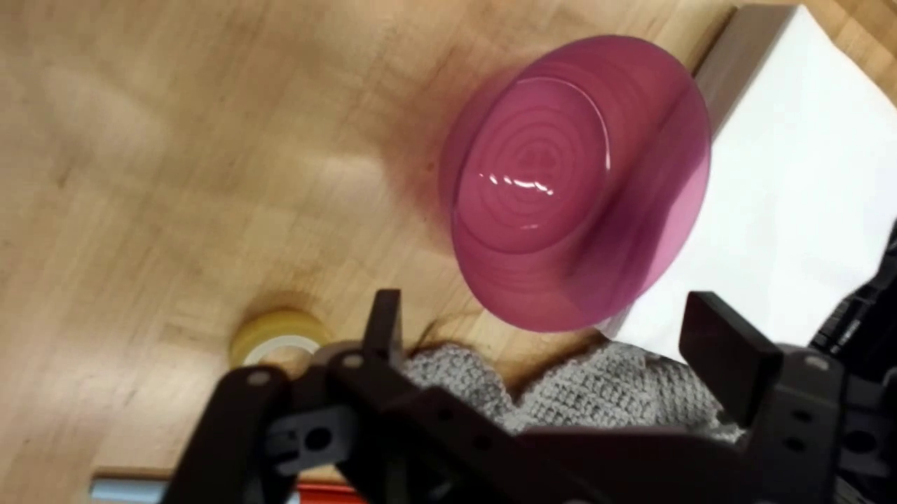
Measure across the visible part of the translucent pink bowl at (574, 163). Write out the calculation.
Actual size ≈ 12.0 cm
Edge pixels: (526, 67), (635, 298)
Apparent size = √((635 - 526)² + (298 - 67)²) = 255 px
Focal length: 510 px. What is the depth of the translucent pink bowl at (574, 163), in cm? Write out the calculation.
Distance from the camera = focal length · actual size / apparent size = 510 · 12.0 / 255 = 24.0 cm
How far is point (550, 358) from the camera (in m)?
0.304
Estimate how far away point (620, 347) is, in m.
0.321
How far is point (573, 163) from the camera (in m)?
0.252
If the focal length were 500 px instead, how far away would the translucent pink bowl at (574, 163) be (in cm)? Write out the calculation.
Distance from the camera = focal length · actual size / apparent size = 500 · 12.0 / 255 = 23.5 cm
